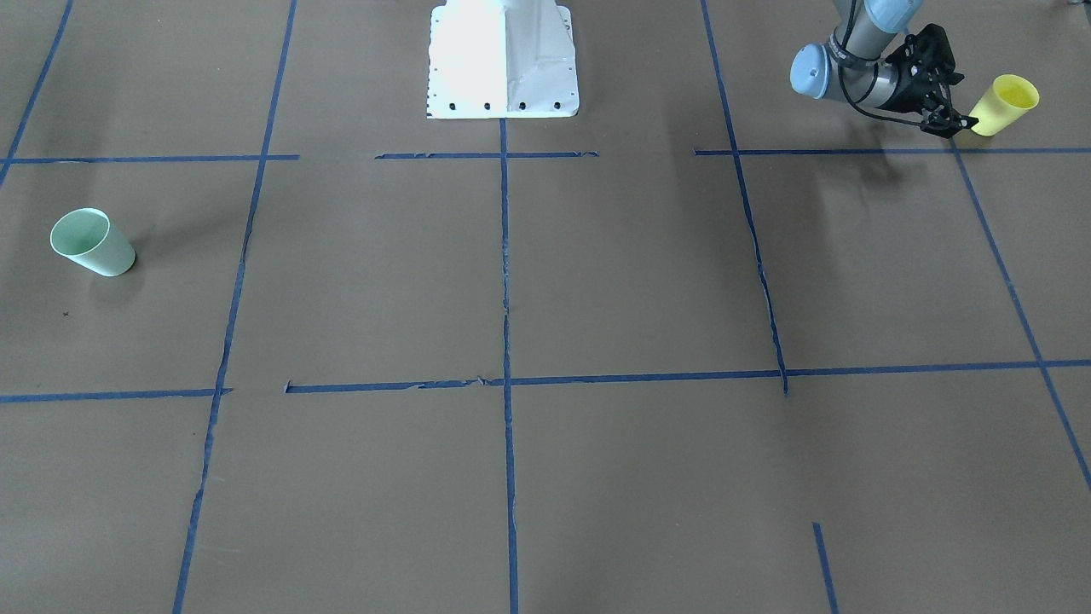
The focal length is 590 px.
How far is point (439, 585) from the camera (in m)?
0.726
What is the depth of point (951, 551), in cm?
76.3
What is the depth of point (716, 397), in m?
0.841
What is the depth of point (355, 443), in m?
0.790
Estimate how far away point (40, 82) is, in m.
1.014
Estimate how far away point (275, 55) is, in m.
1.066
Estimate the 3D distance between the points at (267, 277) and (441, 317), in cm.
27.2
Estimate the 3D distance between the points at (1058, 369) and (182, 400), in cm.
126.9
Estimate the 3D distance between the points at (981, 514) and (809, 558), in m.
0.250
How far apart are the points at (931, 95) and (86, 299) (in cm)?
133.7
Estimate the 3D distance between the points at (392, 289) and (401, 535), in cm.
34.9
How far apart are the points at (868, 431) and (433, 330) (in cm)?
63.6
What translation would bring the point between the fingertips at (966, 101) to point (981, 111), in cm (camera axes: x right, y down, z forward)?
5.6, 0.2, 4.1
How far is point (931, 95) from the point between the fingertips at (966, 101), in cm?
9.3
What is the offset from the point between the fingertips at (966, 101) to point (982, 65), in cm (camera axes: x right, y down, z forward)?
13.2, -12.1, 14.1
